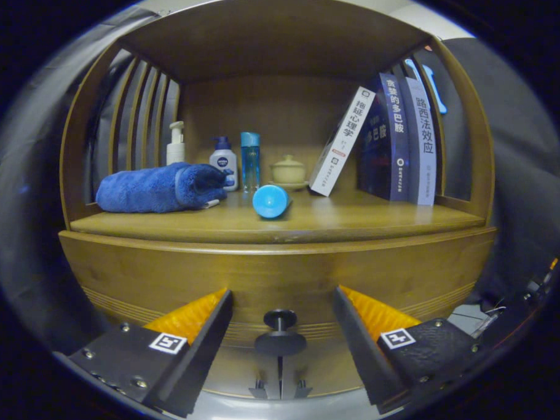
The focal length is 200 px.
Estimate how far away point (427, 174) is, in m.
0.240
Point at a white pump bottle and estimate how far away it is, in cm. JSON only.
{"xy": [176, 144], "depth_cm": 35.6}
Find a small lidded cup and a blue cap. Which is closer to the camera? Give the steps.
Small lidded cup: at (287, 170), depth ≈ 37.8 cm
Blue cap: at (270, 202), depth ≈ 17.9 cm
Comparison: 17.9 < 37.8
Answer: blue cap
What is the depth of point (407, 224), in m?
0.160
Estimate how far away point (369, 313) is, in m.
0.099
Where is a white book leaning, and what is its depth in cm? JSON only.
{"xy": [341, 142], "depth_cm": 30.5}
